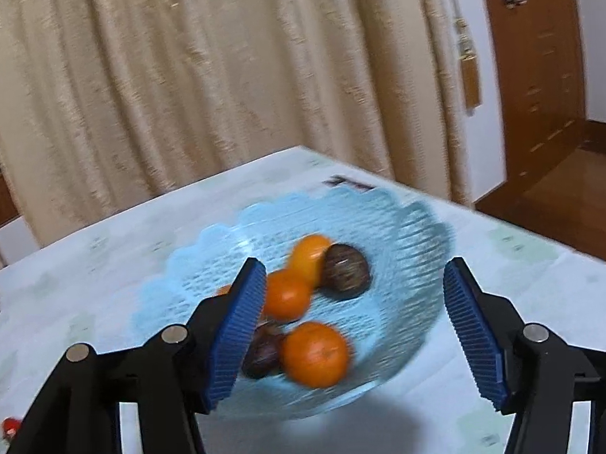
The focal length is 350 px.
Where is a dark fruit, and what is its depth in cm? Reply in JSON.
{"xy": [346, 269], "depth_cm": 23.9}
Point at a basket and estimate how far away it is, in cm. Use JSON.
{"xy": [402, 236], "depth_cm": 25.4}
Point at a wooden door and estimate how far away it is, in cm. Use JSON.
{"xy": [522, 1], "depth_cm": 128.2}
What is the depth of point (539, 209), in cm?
154.1
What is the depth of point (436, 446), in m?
0.131
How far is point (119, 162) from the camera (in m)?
0.679
